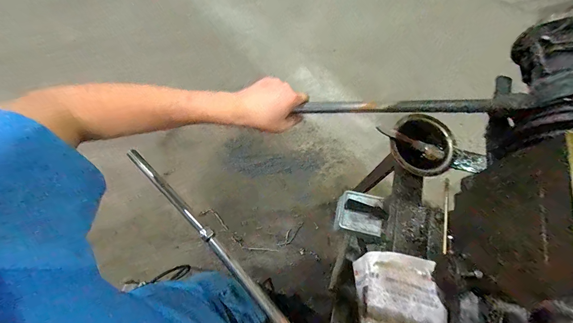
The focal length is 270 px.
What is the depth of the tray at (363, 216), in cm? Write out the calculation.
Opposite edges: (336, 208), (386, 219)
Physical span parallel to the image plane ≈ 11.5 cm
Span in the image = √((386 − 336)² + (219 − 208)²) = 51 px
Depth = focal length × physical span ÷ span in the image = 270 × 11.5 ÷ 51 = 60.9 cm
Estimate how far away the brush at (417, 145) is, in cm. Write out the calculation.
Opposite edges: (376, 126), (443, 159)
Physical span parallel to the image plane ≈ 15.3 cm
Span in the image = √((443 − 376)² + (159 − 126)²) = 75 px
Depth = focal length × physical span ÷ span in the image = 270 × 15.3 ÷ 75 = 55.1 cm
